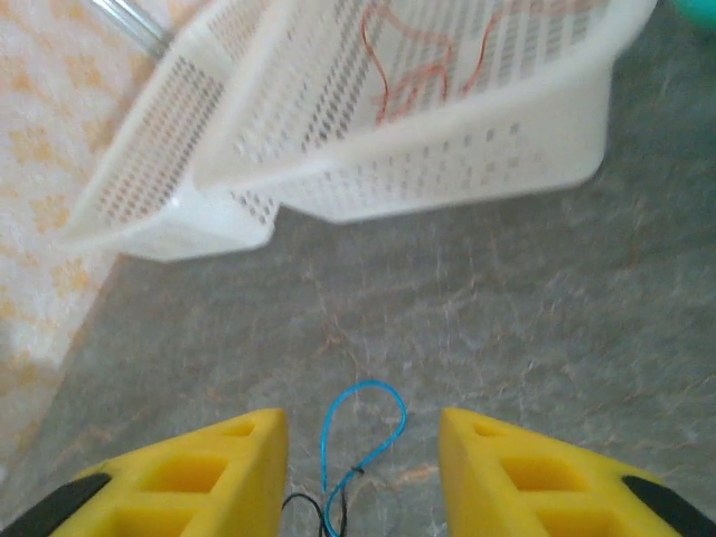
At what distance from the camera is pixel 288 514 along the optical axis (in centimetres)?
24.8

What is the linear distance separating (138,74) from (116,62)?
34 millimetres

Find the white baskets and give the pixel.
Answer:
(448, 145)

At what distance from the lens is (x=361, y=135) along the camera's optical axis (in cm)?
18.8

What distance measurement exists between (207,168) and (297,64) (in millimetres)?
127

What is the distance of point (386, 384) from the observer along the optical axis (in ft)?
0.82

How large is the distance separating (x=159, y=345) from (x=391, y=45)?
0.37 meters

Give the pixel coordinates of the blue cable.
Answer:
(364, 431)

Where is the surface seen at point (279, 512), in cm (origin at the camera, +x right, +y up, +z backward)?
(-1.7, -5.0, -8.8)

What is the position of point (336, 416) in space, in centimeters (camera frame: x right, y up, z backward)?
(-1.6, -9.1, -26.2)

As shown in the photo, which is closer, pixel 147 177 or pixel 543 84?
pixel 543 84

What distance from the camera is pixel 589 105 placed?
6.79 inches

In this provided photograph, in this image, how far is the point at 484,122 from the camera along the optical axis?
0.15 metres

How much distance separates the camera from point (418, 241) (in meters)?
0.29

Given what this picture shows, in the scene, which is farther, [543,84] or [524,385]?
[524,385]

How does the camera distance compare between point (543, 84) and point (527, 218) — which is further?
point (527, 218)

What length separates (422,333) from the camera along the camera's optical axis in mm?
252

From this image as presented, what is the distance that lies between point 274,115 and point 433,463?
0.865 ft

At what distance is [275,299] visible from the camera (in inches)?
13.87
